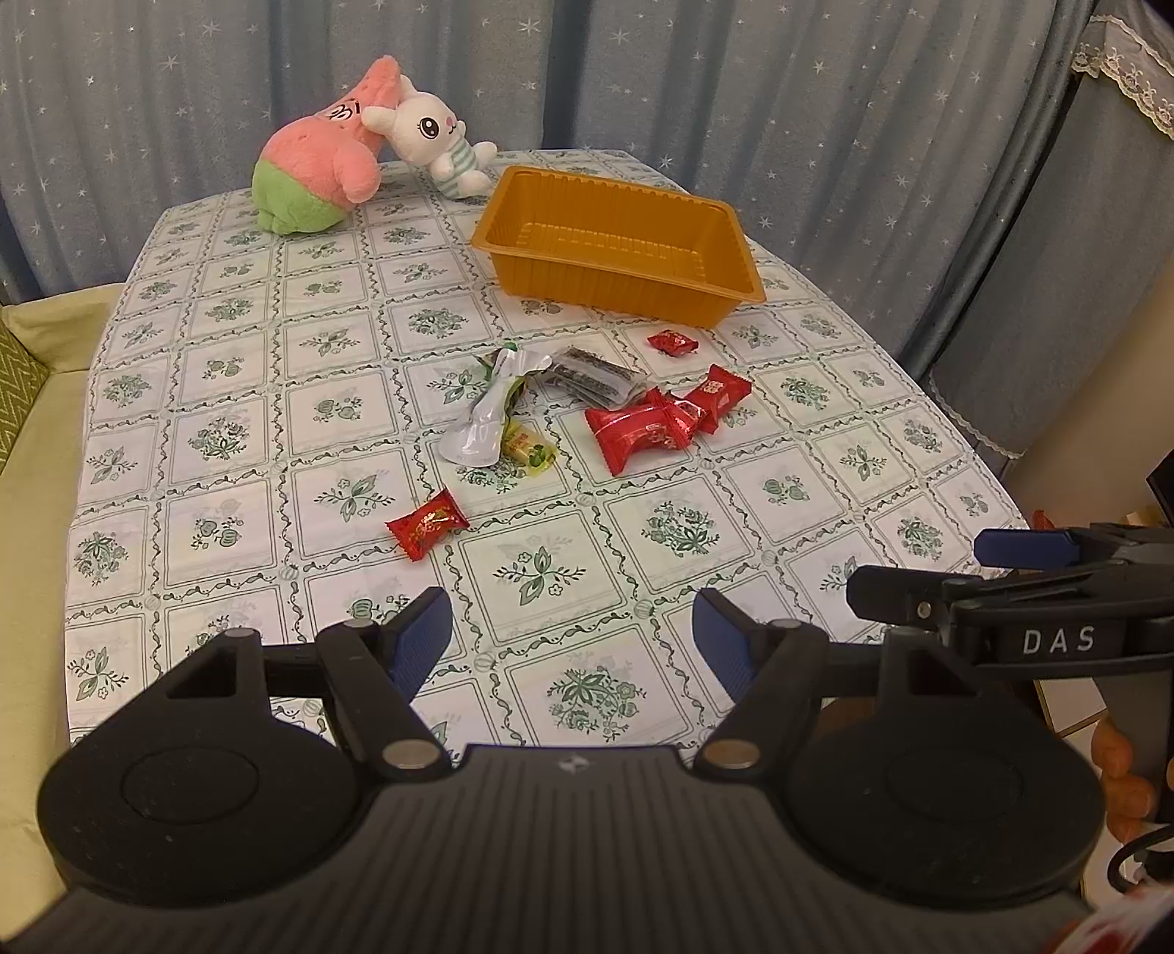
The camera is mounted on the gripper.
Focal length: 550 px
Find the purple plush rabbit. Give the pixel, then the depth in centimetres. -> not found
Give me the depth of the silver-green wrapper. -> 38.2cm
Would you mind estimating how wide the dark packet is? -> 3.8cm
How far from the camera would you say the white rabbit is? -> 56.6cm
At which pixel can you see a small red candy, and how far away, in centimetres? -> 673,342, 48.1cm
